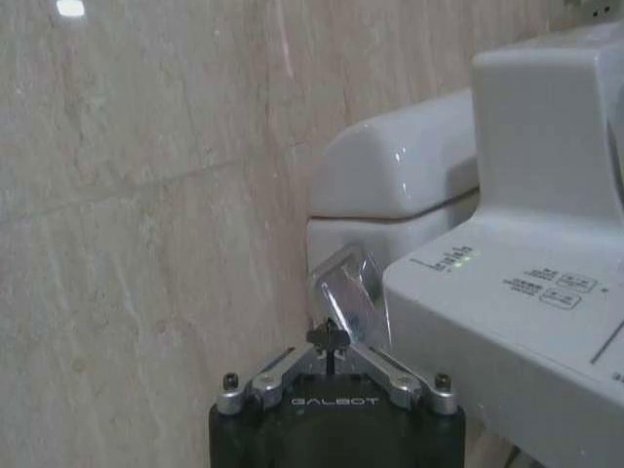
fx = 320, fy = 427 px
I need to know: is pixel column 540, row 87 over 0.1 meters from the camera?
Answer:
yes
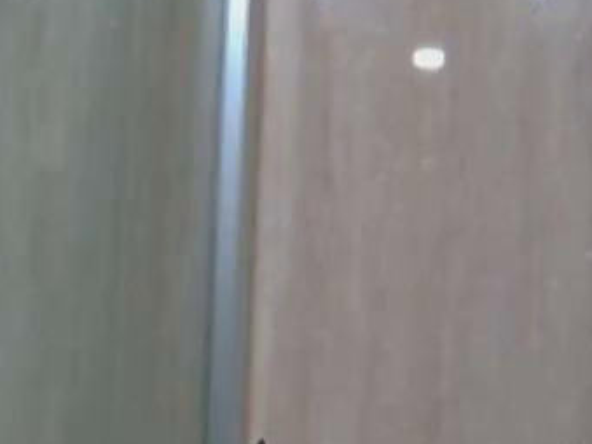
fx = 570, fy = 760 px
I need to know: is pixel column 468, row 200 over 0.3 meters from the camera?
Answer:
yes
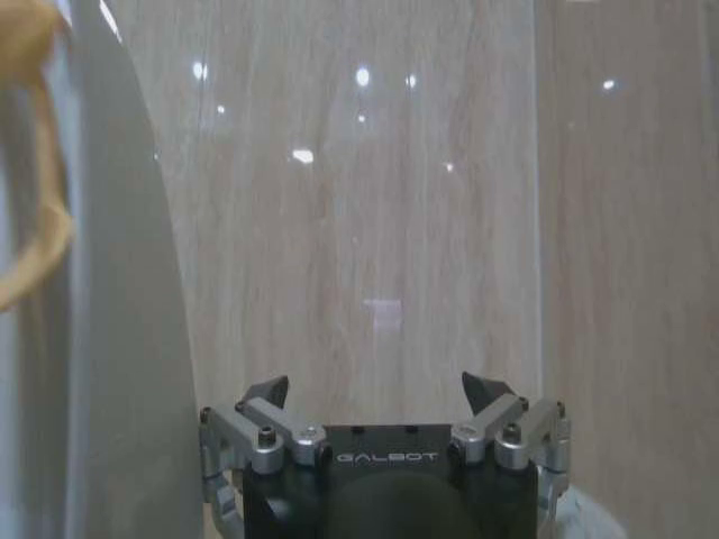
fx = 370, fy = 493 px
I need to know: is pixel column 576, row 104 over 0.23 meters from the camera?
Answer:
yes
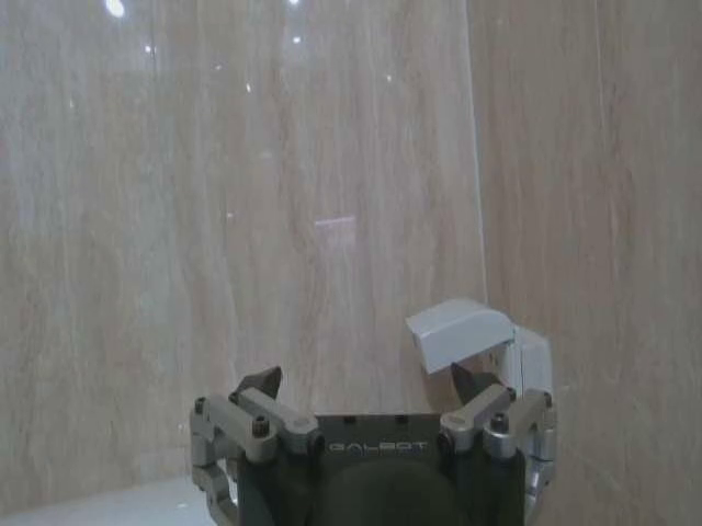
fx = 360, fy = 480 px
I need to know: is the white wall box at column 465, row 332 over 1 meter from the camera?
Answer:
no
